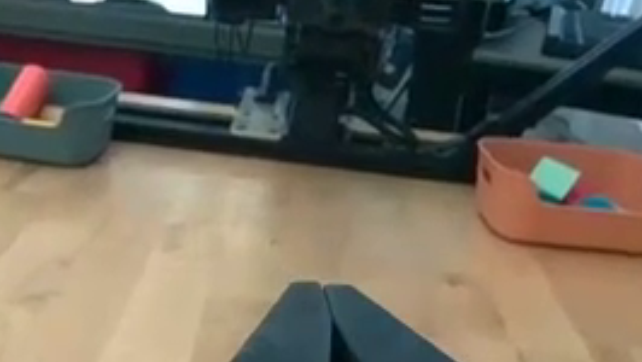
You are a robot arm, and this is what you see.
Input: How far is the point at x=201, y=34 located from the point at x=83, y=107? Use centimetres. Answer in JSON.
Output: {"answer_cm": 166.3}
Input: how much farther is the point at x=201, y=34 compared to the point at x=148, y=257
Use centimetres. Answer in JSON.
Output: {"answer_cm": 174.5}
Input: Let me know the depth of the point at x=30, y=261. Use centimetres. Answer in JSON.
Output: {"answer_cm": 49.2}
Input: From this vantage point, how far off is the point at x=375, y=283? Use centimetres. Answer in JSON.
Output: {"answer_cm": 53.9}
